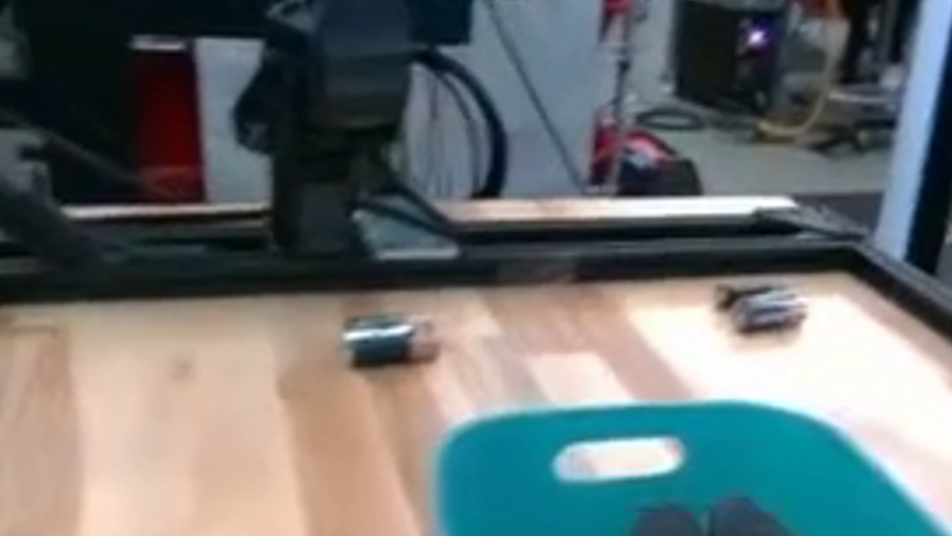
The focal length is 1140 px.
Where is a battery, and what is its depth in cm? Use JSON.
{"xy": [386, 338], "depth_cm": 60.4}
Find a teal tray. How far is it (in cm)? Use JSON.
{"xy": [533, 520], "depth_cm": 40.0}
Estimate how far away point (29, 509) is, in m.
0.456
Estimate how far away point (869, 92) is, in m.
4.855
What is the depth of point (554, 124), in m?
2.469
